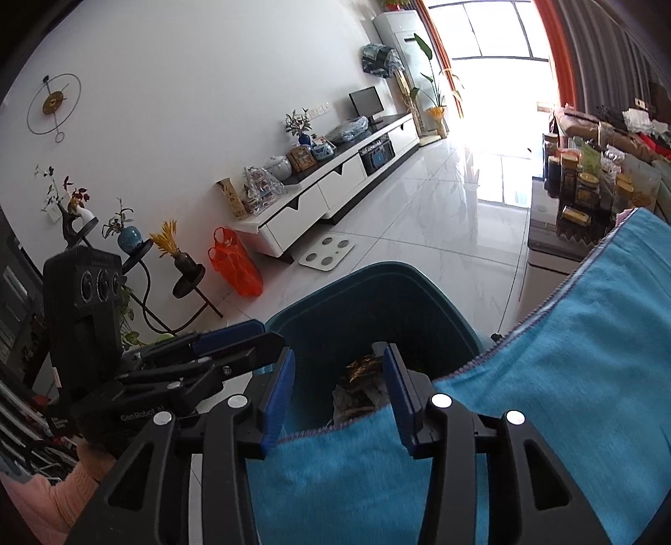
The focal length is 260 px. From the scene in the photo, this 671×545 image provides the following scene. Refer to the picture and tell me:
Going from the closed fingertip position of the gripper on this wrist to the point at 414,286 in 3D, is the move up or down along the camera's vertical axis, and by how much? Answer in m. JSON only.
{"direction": "up", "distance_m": 0.041}

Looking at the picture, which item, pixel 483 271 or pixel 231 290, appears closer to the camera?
pixel 483 271

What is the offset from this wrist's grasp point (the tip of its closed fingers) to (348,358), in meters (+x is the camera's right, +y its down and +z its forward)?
(0.014, 0.061, 0.232)

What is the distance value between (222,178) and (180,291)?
2.456ft

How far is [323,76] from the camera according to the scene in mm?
1688

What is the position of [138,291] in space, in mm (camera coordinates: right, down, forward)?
(-1177, 10, 1185)

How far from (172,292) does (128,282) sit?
0.990 feet

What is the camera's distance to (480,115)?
2423mm

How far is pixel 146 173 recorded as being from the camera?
1.060m

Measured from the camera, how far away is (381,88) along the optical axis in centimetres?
221.5

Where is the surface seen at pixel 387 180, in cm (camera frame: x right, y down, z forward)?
(42.2, -94.8, 205.9)

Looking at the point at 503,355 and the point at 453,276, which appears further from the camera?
the point at 453,276

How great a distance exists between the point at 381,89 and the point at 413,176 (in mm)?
1318

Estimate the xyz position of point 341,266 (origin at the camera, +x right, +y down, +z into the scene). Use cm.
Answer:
(1.6, -13.1, 144.2)

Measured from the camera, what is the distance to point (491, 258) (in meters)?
1.103

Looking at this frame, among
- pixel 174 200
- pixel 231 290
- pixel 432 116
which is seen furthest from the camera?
pixel 432 116

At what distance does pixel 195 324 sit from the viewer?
1520mm

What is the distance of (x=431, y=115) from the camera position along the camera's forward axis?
2334mm

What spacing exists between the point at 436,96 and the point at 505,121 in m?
0.993

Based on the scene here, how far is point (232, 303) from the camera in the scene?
5.197 ft

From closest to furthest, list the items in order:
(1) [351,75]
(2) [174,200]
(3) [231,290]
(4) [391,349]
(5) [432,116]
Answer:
(4) [391,349]
(2) [174,200]
(3) [231,290]
(1) [351,75]
(5) [432,116]

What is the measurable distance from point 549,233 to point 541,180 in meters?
0.429

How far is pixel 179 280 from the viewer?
4.312ft

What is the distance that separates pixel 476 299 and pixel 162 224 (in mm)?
1692

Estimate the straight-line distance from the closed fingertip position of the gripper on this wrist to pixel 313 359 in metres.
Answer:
0.220

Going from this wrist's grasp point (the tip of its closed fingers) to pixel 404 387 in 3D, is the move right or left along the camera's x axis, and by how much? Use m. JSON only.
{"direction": "right", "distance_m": 0.023}
